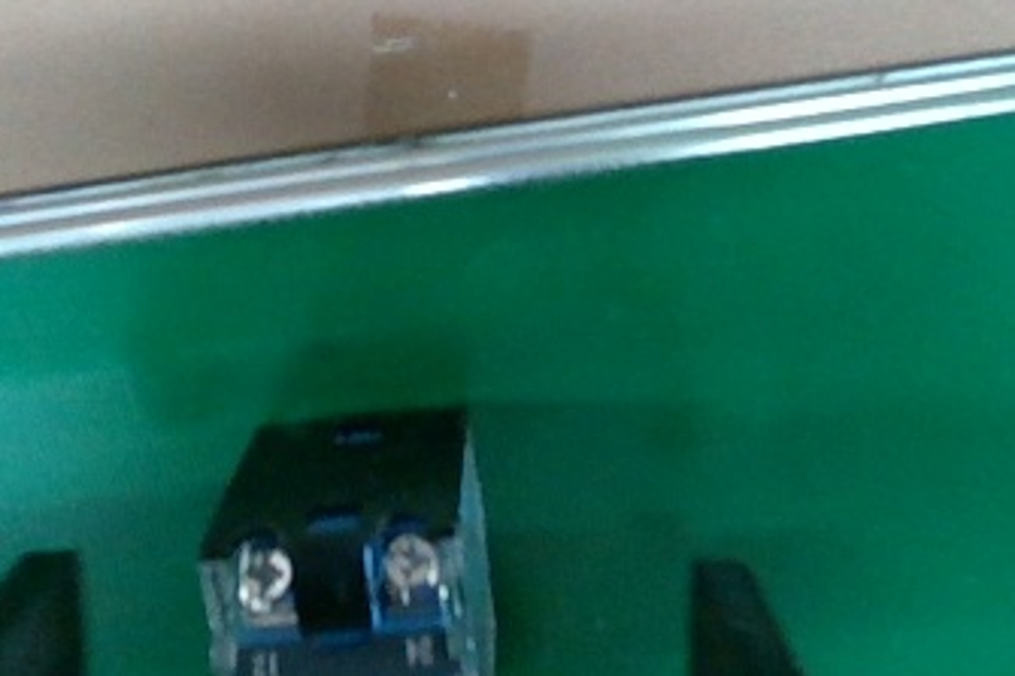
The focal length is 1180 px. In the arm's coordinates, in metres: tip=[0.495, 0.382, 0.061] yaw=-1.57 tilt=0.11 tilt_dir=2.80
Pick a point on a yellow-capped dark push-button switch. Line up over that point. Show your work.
Yellow-capped dark push-button switch: at (346, 625)
Spot straight below the gripper: (397, 602)
Error right in the picture ≈ -0.002 m
Error up in the picture ≈ 0.019 m
Picture right, in the arm's axes = (cos(yaw), sin(yaw)) = (cos(-1.57), sin(-1.57)) = (0.001, -1.000)
Picture up, in the arm's axes = (-sin(yaw), cos(yaw)) = (1.000, 0.001)
Move = error right · picture right + error up · picture up = -0.002 · (0.001, -1.000) + 0.019 · (1.000, 0.001) = (0.019, 0.002) m
New position = tip + move = (0.495, 0.382) + (0.019, 0.002) = (0.514, 0.384) m
Distance to move = √(0.019² + 0.002²) = 0.019 m
Lined up to begin with (within 0.02 m)? 0.019 < 0.02, so yes
